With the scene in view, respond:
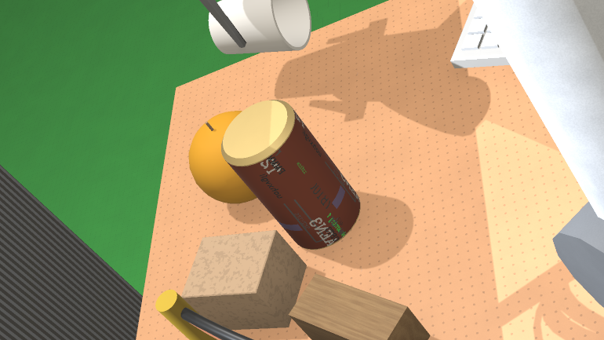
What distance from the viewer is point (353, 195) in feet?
2.794

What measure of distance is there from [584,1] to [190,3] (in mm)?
2197

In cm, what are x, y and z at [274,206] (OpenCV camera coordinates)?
(-2.1, 2.9, 81.6)

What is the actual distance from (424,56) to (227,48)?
0.615 ft

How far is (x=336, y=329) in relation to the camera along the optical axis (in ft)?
2.426

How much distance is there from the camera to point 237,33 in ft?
3.081

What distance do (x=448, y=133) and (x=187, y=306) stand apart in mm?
329

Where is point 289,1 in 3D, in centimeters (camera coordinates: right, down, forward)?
(-1.2, -16.2, 99.1)

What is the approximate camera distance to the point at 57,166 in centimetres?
238.5

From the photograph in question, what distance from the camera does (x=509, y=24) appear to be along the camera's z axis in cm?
43.7

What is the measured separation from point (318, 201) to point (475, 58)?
7.79 inches

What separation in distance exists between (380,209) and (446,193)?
5.8cm

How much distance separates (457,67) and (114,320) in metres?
0.646

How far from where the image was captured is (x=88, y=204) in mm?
2226

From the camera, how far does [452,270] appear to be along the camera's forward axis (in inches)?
30.46

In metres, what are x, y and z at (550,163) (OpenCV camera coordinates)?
(0.191, -0.005, 0.792)

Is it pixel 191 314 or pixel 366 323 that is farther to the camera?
pixel 366 323

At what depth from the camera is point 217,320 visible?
840 mm

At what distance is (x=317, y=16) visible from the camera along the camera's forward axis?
88.42 inches
